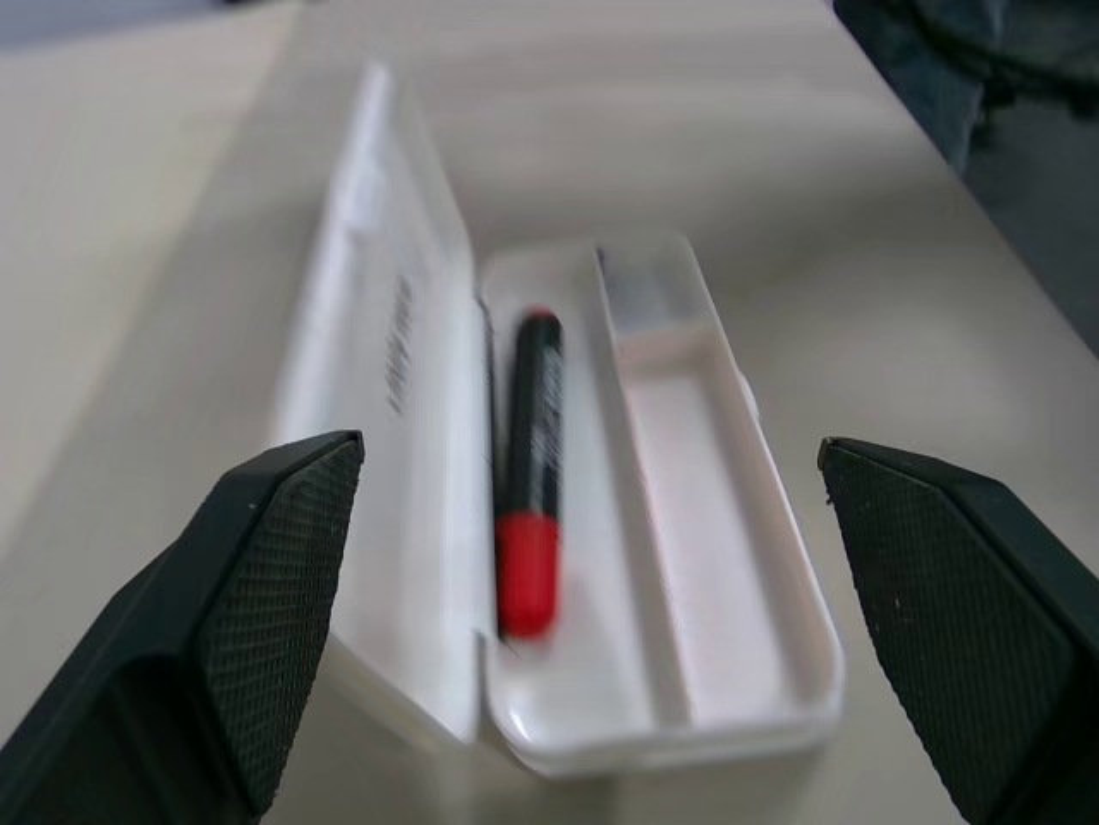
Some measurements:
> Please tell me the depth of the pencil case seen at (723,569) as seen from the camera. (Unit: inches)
6.4in
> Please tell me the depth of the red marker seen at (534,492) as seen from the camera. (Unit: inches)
6.8in
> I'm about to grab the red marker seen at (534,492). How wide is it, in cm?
1.5cm
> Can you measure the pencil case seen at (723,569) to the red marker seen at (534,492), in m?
0.050m
